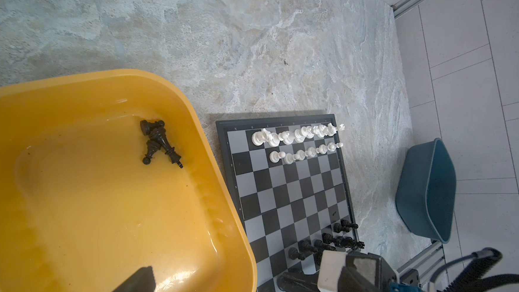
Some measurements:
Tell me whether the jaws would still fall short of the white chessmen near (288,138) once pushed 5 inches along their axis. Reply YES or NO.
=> YES.
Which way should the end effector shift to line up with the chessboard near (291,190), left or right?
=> Right.
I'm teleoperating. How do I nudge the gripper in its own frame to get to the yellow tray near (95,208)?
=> Left: 15 centimetres; down: 4 centimetres; forward: 10 centimetres.
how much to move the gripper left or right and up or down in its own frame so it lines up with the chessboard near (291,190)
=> Right: 7 centimetres; down: 8 centimetres.
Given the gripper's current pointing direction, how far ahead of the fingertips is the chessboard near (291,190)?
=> 19 centimetres.
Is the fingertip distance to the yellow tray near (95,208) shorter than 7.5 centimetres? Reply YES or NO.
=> NO.
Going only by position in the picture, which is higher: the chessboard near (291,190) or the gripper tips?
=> The chessboard near (291,190).
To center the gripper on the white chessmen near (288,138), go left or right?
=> Right.
